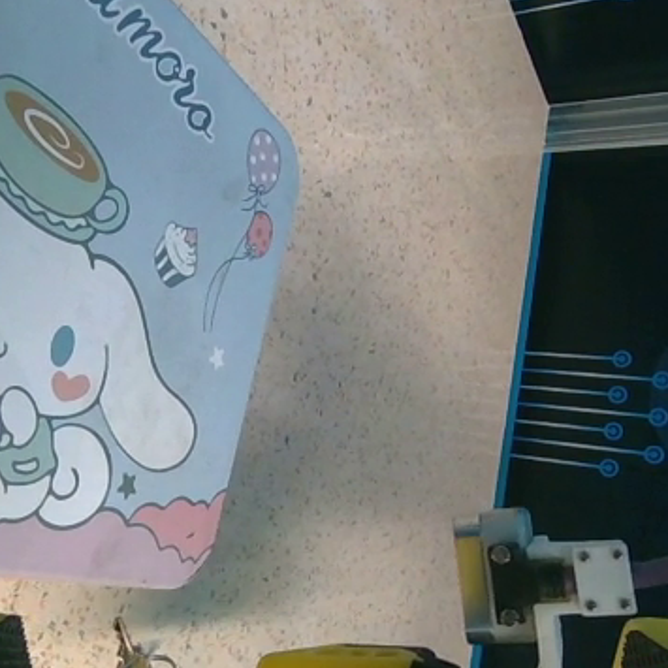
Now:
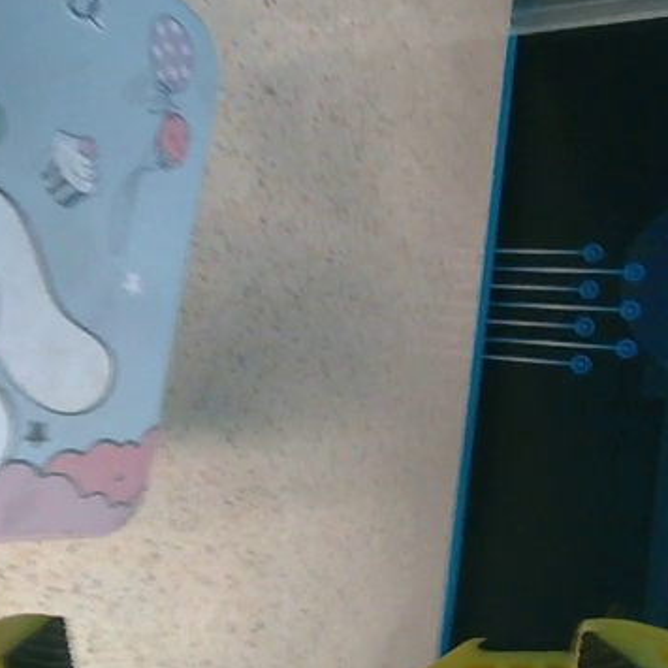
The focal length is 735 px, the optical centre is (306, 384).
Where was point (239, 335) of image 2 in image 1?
[286, 417]
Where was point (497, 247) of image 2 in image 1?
[528, 349]
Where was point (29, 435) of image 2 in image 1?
[121, 486]
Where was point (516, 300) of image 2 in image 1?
[545, 401]
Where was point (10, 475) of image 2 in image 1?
[103, 521]
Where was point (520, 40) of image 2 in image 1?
[554, 158]
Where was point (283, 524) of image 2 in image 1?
[314, 605]
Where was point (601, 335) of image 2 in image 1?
[628, 440]
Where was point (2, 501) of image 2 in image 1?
[94, 544]
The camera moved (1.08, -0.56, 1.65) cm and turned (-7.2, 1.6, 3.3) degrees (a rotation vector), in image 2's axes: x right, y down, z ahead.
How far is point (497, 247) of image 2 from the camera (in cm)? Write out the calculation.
In image 1: (528, 349)
Lens distortion: small
With the camera's turn undone = (528, 349) rotated by (7.2, -1.6, -3.3) degrees = (504, 244)
Disparity in x = 504 − 497 = 7 px, too small to triangulate
Depth by eye ≈ 76.6 cm
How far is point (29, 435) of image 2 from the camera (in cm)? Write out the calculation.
In image 1: (121, 486)
Lens distortion: small
With the camera's turn undone = (121, 486) rotated by (7.2, -1.6, -3.3) degrees = (105, 404)
Disparity in x = 105 − 29 = 76 px
Pixels from centre = 105 − 306 = -201 px
Depth = (focal length × move right − pixels from centre × move ahead) ÷ disparity = (735 × 1.08 − (-201) × 1.65) ÷ 76 = (793.8 − (-331.65)) ÷ 76 = 1125.45 ÷ 76 = 14.8 cm
